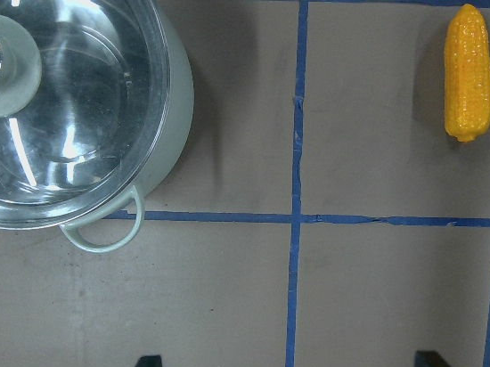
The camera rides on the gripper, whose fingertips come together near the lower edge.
The corn @ column 468, row 57 appears at a camera distance of sixteen inches.
The lateral offset of the corn @ column 468, row 57 from the gripper fingertips is eight inches to the right.
The vertical component of the corn @ column 468, row 57's offset from the gripper axis, in the wrist image, is eight inches up.
